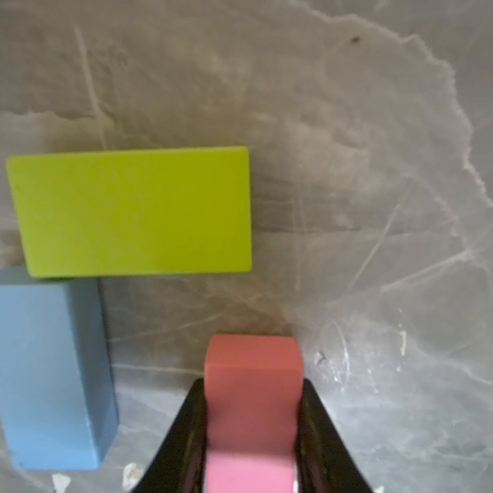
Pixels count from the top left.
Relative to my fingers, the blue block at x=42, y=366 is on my left.
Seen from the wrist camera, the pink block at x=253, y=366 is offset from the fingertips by 0.002m right.
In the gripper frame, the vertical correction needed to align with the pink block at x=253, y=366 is 0.022m up.
